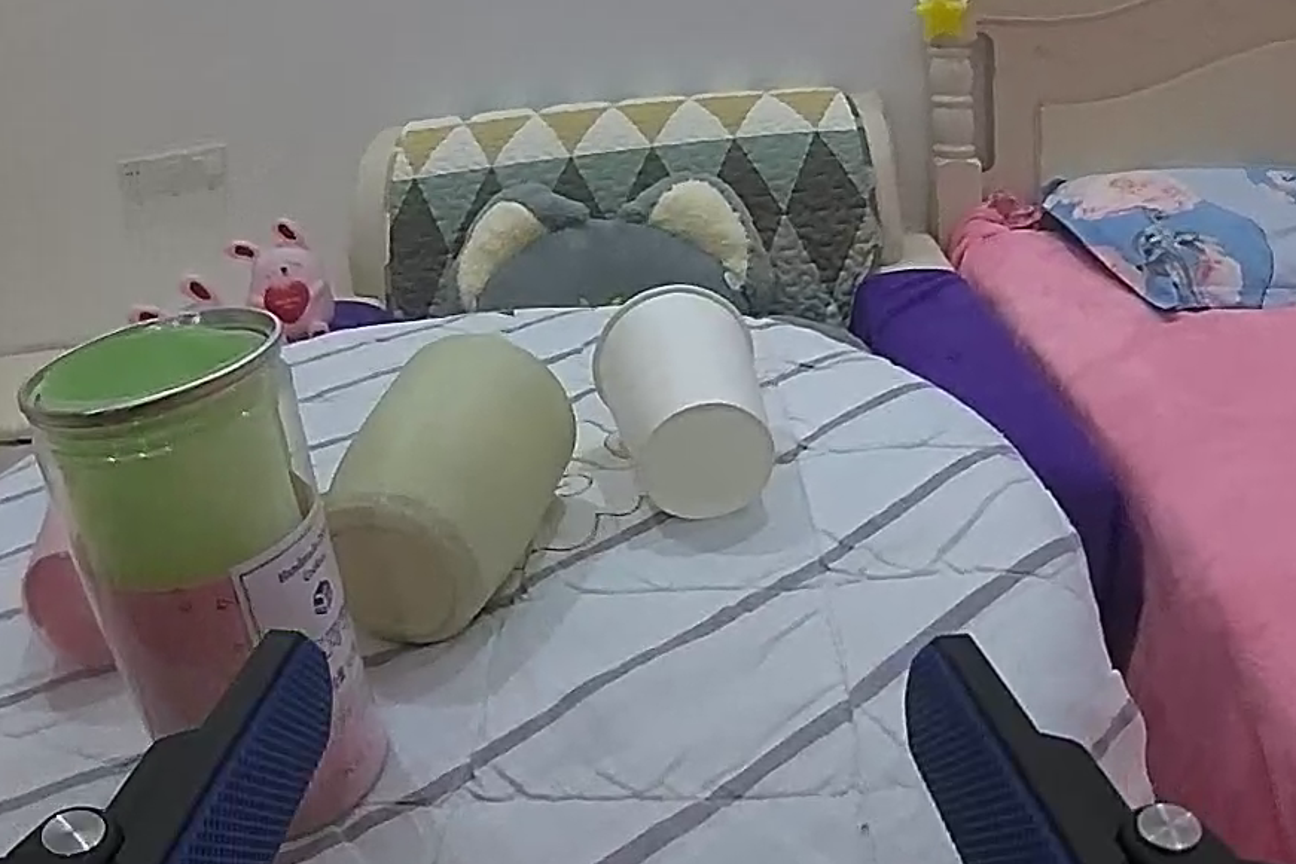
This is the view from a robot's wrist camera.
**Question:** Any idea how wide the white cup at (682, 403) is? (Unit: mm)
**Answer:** 59 mm

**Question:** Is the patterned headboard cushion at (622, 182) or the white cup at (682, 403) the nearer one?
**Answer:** the white cup

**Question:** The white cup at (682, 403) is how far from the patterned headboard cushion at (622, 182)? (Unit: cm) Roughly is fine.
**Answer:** 89 cm

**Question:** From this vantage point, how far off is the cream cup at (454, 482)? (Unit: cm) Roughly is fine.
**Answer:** 29 cm

